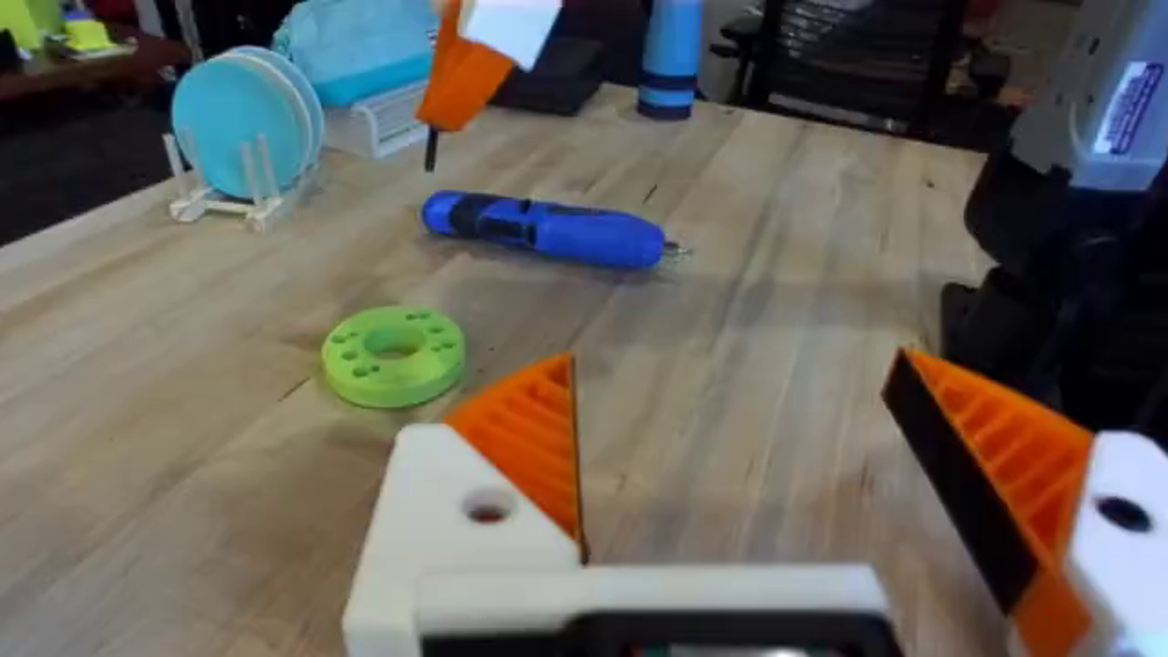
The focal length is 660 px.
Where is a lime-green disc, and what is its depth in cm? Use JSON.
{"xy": [395, 347], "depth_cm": 44.9}
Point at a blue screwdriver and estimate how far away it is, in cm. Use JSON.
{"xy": [606, 238], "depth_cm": 53.1}
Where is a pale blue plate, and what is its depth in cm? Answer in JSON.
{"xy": [232, 106], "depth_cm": 57.0}
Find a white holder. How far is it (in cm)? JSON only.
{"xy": [196, 201], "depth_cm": 58.5}
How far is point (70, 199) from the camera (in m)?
2.250
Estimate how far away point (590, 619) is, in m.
0.102
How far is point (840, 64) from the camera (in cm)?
171.4
